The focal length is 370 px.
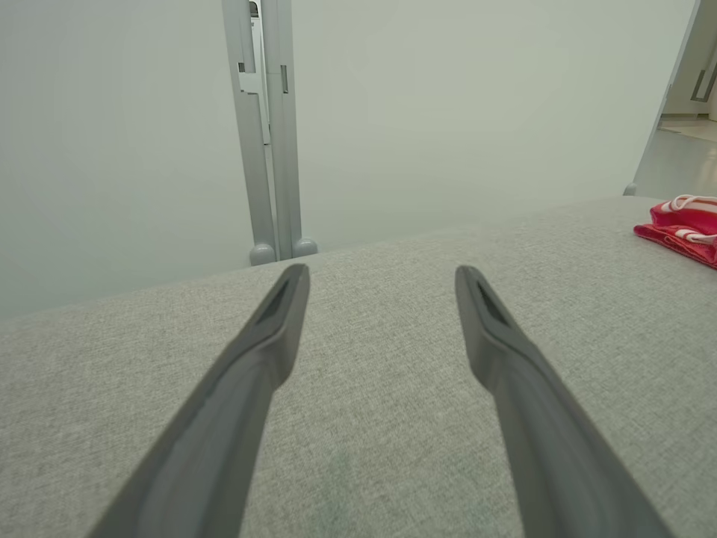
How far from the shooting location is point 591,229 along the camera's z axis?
0.37 metres

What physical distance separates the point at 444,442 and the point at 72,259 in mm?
543

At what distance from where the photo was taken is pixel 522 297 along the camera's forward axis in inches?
9.71

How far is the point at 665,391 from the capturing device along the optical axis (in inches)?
6.96

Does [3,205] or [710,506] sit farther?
[3,205]

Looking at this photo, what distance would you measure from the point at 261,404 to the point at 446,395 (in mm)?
122

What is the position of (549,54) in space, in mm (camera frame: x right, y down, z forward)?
(352, -396, 638)

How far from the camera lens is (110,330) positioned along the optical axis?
21.9cm

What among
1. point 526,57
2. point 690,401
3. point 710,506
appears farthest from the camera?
point 526,57

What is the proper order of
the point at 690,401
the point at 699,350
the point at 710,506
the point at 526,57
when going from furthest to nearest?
the point at 526,57 > the point at 699,350 > the point at 690,401 > the point at 710,506

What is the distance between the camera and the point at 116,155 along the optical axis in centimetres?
45.5

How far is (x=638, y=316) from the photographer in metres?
0.23

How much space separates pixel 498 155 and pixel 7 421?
75.2 centimetres

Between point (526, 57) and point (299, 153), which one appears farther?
point (526, 57)

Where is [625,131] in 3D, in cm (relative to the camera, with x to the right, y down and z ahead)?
(64.1, -33.1, 82.9)

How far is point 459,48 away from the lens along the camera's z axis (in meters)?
0.56

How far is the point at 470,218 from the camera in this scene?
29.56 inches

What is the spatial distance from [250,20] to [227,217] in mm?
265

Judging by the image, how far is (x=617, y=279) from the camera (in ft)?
0.89

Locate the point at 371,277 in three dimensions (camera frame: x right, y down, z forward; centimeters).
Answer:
(1.0, 0.6, 27.3)

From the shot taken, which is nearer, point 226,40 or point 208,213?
point 226,40

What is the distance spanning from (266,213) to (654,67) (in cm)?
91.8

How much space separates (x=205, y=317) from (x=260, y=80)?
14.96 inches
